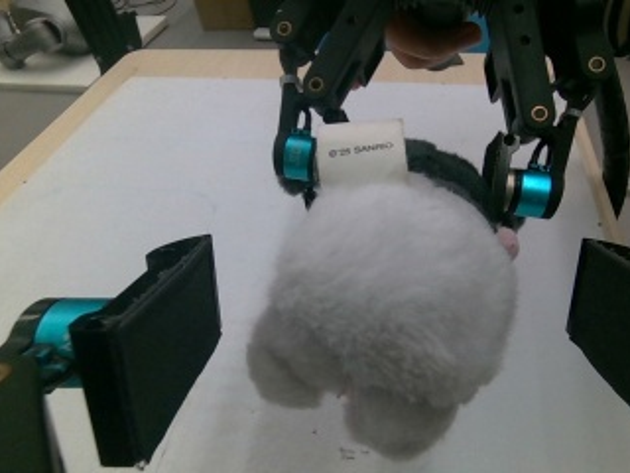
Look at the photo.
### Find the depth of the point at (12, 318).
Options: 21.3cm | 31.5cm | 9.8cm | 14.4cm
31.5cm

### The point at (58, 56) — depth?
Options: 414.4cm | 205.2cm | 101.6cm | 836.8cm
205.2cm

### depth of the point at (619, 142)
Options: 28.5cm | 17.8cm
28.5cm

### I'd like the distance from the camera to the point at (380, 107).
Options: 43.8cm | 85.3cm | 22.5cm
43.8cm

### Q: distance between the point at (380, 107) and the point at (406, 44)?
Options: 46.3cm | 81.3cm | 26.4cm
26.4cm

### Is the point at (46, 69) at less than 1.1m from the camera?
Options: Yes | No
No

